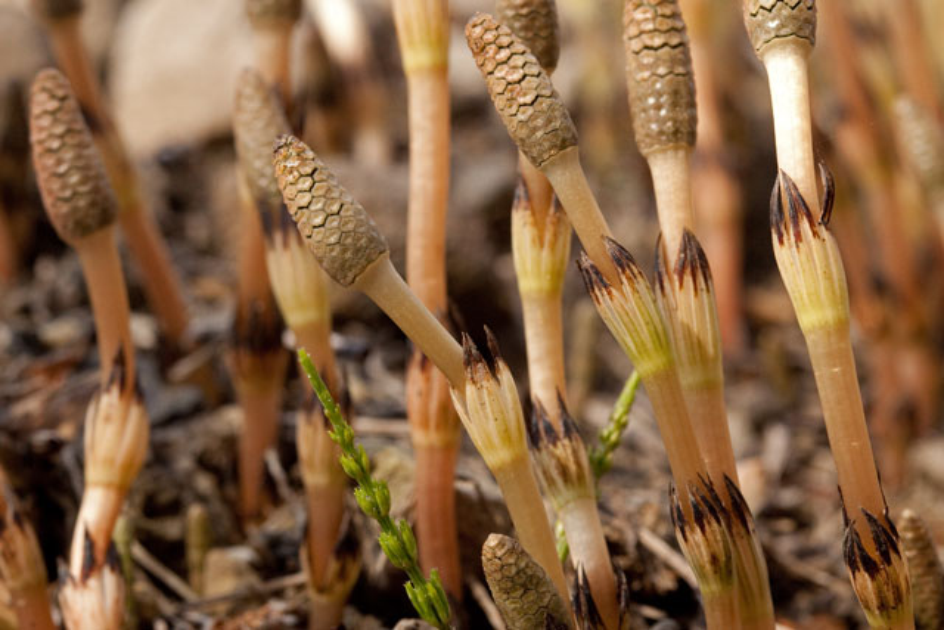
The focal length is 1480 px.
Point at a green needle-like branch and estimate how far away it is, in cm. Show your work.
Position in the image: (614, 430)
Edges: (595, 478), (637, 372)
Size in the image = √((637 - 595)² + (478 - 372)²) = 114 px
Real size ≈ 1.7 cm
Depth = focal length · real size / size in the image = 1480 · 1.7 / 114 = 22.1 cm
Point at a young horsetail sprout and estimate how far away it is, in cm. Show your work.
Position in the image: (80, 208)
Edges: (44, 70), (130, 379)
Size in the image = √((130 - 44)² + (379 - 70)²) = 321 px
Real size ≈ 4.8 cm
Depth = focal length · real size / size in the image = 1480 · 4.8 / 321 = 22.1 cm
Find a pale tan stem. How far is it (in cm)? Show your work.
Position in the image: (428, 186)
Edges: (428, 71), (428, 307)
Size in the image = 307 - 71 = 236 px
Real size ≈ 3.5 cm
Depth = focal length · real size / size in the image = 1480 · 3.5 / 236 = 21.9 cm
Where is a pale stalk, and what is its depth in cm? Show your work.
Position in the image: (121, 183)
Edges: (59, 21), (180, 340)
Size in the image = √((180 - 59)² + (340 - 21)²) = 341 px
Real size ≈ 6.7 cm
Depth = focal length · real size / size in the image = 1480 · 6.7 / 341 = 29.1 cm
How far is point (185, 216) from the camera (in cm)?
39.8
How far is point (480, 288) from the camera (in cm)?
35.3
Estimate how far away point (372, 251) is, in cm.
18.9
